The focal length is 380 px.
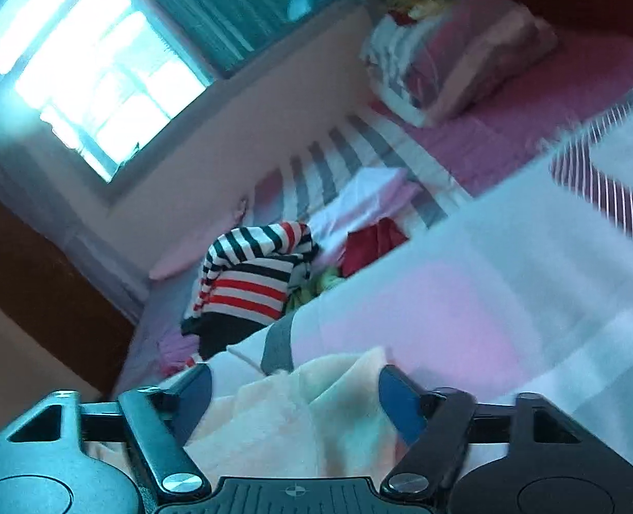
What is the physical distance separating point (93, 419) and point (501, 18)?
1.184 metres

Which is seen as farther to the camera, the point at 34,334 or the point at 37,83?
the point at 34,334

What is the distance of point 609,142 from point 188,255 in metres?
1.577

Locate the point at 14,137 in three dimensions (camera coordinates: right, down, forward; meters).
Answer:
(-1.581, -0.667, 1.497)

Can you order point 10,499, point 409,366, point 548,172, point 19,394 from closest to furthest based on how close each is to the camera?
point 10,499, point 409,366, point 548,172, point 19,394

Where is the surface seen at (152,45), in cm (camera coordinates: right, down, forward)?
(-78.0, -104.5, 154.8)

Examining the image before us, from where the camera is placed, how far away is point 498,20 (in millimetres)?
835

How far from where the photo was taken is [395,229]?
0.798 meters

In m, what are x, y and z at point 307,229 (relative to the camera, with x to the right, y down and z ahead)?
(-0.019, -0.060, 0.848)

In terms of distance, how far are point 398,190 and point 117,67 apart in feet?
5.265

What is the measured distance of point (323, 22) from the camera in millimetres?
1460

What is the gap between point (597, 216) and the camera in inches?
7.09

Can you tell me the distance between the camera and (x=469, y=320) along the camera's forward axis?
19.4cm

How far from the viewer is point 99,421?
2.83 inches

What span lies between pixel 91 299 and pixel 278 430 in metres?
2.176

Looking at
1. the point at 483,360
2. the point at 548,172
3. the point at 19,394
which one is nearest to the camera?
the point at 483,360

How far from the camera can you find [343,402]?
0.630 feet

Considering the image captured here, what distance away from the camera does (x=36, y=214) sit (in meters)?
1.593

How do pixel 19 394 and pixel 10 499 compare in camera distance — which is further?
pixel 19 394

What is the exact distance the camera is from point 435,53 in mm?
941

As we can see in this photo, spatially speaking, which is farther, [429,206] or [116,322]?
[116,322]

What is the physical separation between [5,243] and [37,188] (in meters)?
0.503

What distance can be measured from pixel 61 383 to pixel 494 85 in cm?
296.7
